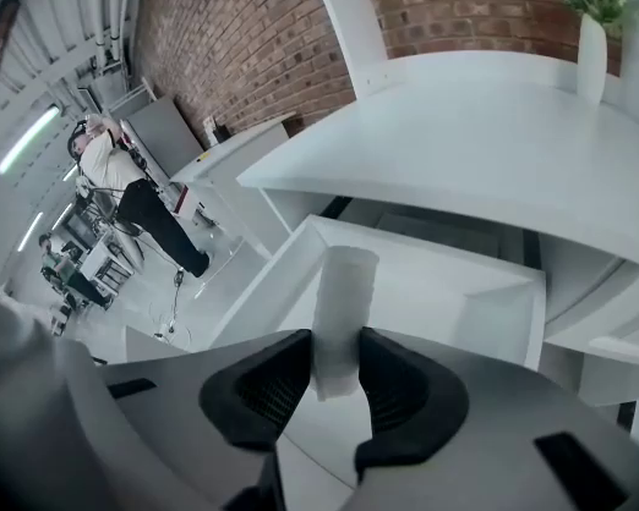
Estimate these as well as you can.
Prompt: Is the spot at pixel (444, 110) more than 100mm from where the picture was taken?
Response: Yes.

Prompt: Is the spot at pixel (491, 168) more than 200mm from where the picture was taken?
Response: No.

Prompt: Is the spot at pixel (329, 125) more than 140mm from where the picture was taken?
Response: Yes.

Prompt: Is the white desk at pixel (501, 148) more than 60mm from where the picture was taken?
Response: Yes.

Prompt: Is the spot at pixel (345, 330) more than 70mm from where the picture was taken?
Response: Yes.

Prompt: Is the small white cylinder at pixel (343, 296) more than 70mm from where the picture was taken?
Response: Yes.

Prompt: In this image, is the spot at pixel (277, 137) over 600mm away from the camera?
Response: Yes.

